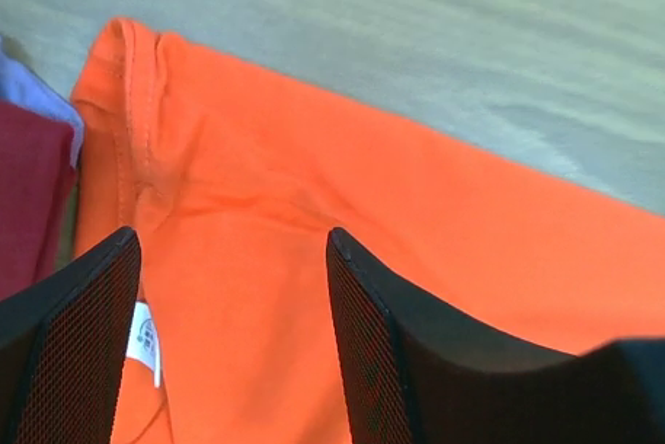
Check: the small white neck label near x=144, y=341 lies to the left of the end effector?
Yes
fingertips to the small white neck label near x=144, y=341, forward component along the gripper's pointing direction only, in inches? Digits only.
0.6
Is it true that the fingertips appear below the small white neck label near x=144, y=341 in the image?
No
